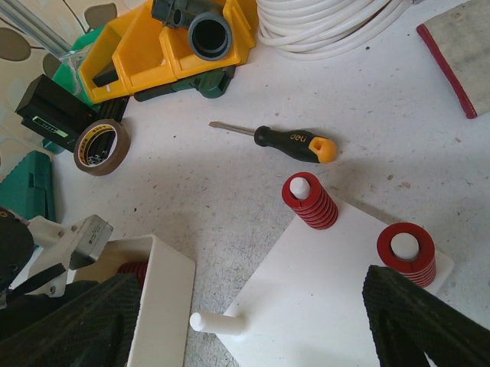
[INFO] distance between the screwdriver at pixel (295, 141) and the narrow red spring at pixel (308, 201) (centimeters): 9.6
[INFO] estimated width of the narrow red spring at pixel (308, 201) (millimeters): 28
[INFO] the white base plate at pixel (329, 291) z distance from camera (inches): 9.2
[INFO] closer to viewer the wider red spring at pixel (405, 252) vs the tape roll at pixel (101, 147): wider red spring
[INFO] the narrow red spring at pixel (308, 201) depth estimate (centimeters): 21.7
